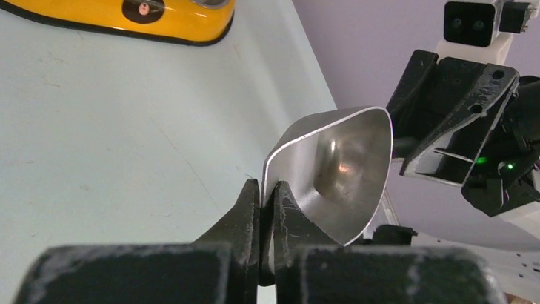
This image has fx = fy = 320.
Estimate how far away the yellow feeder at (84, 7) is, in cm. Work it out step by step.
True size ≈ 27.7 cm
Edge pixels: (0, 7), (233, 7)
Apparent size = 233 − 0 = 233 px
Depth = focal length × true size ÷ apparent size = 320 × 27.7 ÷ 233 = 38.0 cm
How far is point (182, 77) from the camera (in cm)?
43.5
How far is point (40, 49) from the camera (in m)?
0.311
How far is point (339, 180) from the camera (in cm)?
19.1
